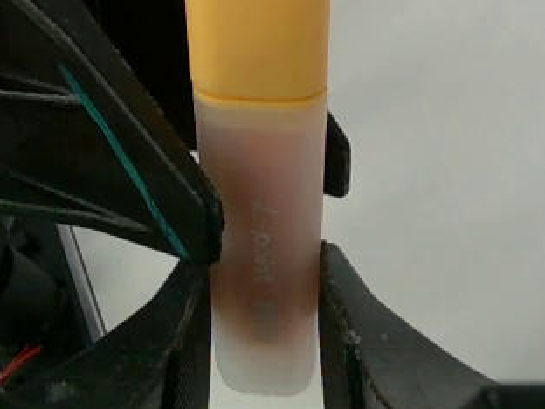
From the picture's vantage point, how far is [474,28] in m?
0.505

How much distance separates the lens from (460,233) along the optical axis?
0.429m

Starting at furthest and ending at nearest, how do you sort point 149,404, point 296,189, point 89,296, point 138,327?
point 89,296
point 296,189
point 138,327
point 149,404

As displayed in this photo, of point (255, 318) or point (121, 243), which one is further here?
point (121, 243)

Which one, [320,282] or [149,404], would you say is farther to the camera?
[320,282]

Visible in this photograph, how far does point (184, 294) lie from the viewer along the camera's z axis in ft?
0.377

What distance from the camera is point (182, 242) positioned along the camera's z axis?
117 mm

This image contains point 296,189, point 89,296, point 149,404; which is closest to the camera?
point 149,404

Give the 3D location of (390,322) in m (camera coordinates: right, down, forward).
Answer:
(0.017, 0.017, 0.102)

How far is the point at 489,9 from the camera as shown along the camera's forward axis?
0.509m

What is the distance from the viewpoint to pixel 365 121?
0.501 metres

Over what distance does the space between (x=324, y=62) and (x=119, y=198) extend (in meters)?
0.044

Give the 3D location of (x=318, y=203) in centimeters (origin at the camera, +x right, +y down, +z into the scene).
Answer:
(0.9, 0.0, 13.0)

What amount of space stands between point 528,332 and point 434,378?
0.332m

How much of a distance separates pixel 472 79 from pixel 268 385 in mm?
388

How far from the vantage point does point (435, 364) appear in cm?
8.6

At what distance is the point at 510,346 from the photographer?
0.384 m

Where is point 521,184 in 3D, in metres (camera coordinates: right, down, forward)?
(0.157, -0.013, 0.429)

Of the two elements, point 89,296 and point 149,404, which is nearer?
point 149,404

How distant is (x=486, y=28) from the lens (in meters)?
0.501

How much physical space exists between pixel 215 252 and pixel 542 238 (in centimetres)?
33.6

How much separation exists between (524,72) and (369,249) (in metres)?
0.166

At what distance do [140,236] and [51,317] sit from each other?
410 millimetres
